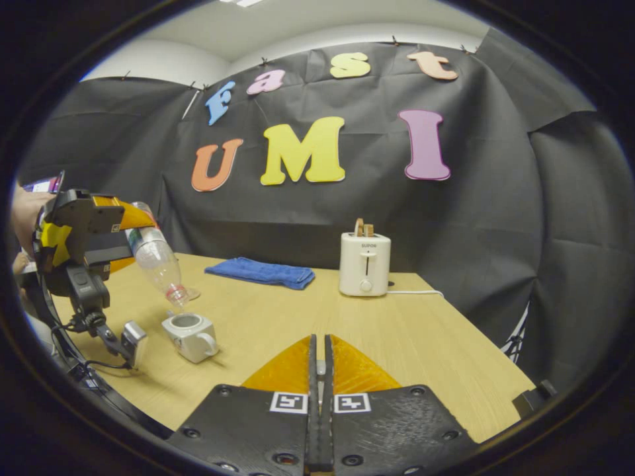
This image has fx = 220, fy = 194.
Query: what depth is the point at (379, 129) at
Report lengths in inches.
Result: 25.0
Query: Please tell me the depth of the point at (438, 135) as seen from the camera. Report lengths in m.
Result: 0.537
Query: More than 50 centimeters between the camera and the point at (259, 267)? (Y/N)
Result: Y.
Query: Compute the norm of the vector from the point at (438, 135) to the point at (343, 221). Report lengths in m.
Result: 0.486
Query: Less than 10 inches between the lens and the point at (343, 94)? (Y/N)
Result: N.
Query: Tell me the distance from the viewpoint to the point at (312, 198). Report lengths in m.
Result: 0.751
